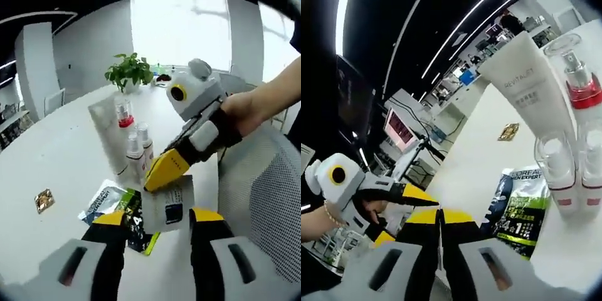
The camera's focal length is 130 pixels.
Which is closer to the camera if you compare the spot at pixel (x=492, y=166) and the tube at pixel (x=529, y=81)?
the tube at pixel (x=529, y=81)
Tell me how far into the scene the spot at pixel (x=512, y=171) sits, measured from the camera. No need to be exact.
0.25 m
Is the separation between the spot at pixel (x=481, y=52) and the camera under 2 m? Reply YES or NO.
NO
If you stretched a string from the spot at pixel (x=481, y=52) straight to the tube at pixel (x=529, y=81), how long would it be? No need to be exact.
5.50 m
